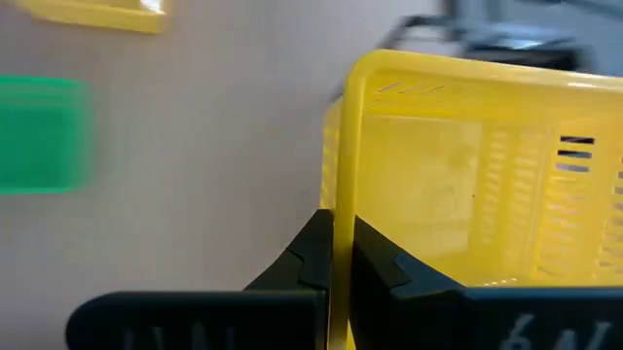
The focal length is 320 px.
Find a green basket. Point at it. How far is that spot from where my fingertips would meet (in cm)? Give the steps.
Where the fingertips would meet: at (340, 229), depth ≈ 10.9 cm
Green basket: at (44, 116), depth ≈ 34.6 cm
Forward = object depth - fingertip depth = 34.6 - 10.9 = 23.7 cm
Right of the fingertips ≈ -30.5 cm
Down from the fingertips ≈ -8.4 cm
Straight-line distance = sqrt(forward^2 + right^2 + down^2) = sqrt(23.7^2 + (-30.5)^2 + (-8.4)^2) = 39.5 cm
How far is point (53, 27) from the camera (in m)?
0.37
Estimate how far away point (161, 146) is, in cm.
38.0
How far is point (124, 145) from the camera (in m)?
0.37
